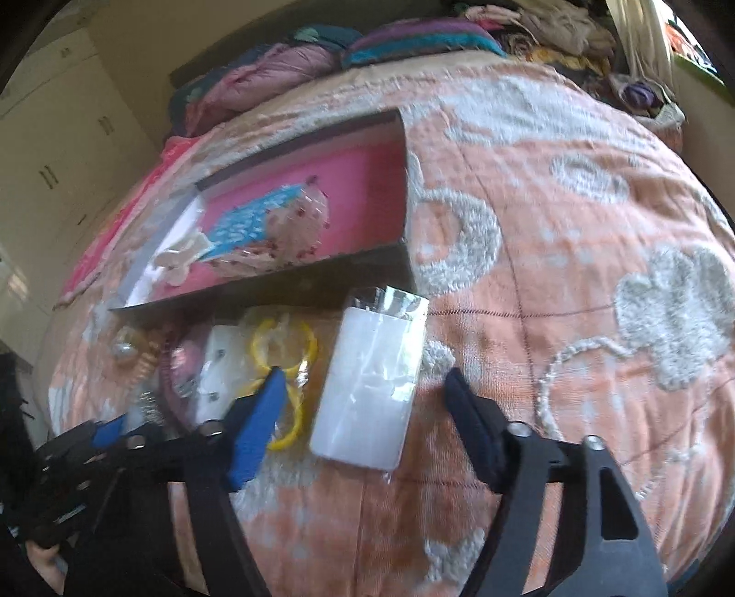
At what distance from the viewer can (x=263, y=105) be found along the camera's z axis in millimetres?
925

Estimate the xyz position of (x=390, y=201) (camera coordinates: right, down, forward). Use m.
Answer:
(0.018, -0.073, 0.199)

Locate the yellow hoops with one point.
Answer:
[285, 349]

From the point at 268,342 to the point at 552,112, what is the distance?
409mm

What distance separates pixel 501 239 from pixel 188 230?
0.358 m

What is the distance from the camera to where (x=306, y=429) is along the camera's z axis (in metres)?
0.126

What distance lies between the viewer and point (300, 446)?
0.124m

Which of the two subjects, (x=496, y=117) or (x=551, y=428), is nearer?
(x=551, y=428)

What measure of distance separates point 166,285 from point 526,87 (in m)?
0.603

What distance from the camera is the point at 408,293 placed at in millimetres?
133

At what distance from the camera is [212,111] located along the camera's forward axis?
0.940 meters

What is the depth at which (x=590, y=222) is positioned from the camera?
5.40 inches

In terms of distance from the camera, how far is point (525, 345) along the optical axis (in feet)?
0.381

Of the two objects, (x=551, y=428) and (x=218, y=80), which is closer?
(x=551, y=428)

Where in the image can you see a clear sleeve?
(371, 385)

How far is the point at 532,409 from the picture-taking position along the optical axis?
100mm

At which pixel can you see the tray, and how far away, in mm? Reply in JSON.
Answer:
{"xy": [367, 257], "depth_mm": 123}

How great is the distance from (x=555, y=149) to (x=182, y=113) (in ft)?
4.877

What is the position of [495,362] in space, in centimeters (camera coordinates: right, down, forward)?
(5.9, 2.8, 11.7)

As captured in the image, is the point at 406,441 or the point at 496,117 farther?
the point at 496,117
